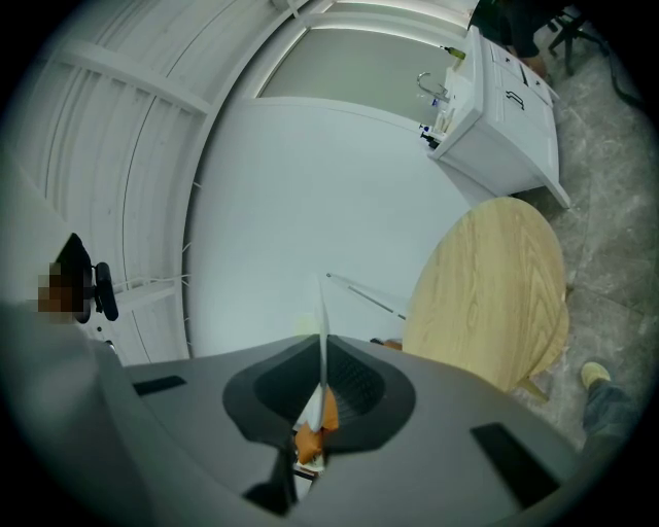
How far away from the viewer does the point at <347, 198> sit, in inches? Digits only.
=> 37.4
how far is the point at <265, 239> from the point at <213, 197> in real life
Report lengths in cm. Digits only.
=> 74.2
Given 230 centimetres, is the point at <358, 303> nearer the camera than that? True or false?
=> True.
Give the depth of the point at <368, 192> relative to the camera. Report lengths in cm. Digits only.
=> 91.4
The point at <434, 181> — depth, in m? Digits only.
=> 0.801
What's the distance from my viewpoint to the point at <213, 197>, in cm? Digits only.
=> 120.4
